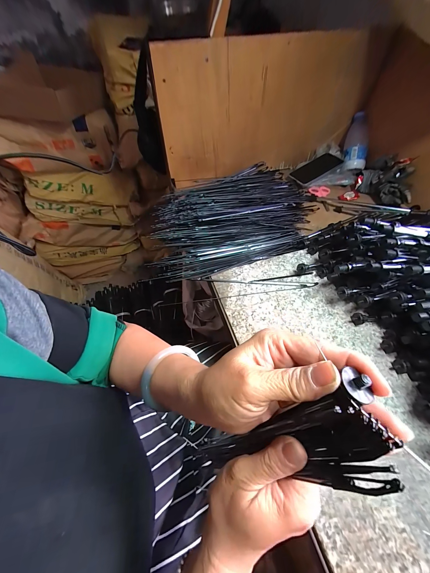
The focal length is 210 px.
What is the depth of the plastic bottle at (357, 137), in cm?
64.0
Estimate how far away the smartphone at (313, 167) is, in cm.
64.9
